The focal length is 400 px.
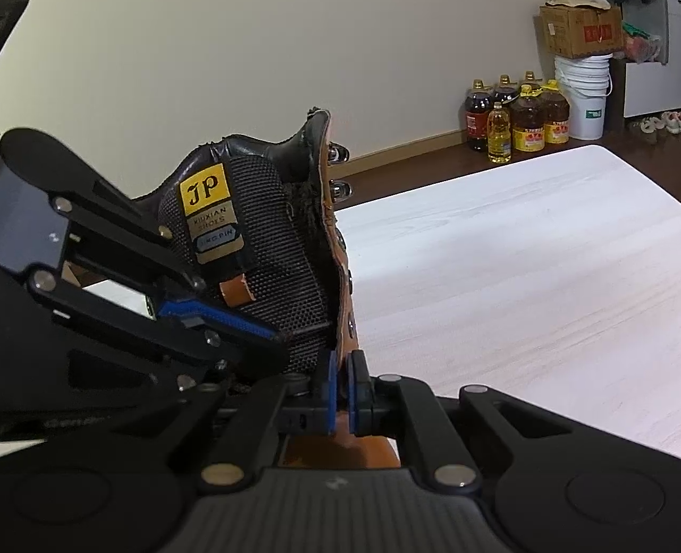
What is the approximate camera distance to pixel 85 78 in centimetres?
133.5

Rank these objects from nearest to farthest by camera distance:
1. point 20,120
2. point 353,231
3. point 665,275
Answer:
point 665,275 → point 353,231 → point 20,120

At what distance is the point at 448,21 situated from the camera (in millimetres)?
1507

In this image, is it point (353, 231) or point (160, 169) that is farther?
point (160, 169)

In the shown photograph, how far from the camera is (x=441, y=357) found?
1.027ft

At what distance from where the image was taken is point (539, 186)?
0.441m

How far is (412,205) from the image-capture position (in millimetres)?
473

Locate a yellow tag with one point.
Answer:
[204, 195]

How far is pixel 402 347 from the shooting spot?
330 mm

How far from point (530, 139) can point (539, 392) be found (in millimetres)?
1751

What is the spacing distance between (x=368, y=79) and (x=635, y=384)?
1.722 metres

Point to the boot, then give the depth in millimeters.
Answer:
(262,248), 164 millimeters

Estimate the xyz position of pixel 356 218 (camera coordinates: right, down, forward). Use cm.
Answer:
(2.0, -7.1, 48.2)

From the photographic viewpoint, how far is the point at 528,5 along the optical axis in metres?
1.471

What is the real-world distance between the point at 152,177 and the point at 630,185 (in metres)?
1.891

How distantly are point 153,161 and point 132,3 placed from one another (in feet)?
2.528

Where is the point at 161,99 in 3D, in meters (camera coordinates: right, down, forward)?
(-0.796, -0.786, 1.503)

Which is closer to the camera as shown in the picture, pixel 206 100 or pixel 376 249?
pixel 376 249

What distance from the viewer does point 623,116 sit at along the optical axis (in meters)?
1.632
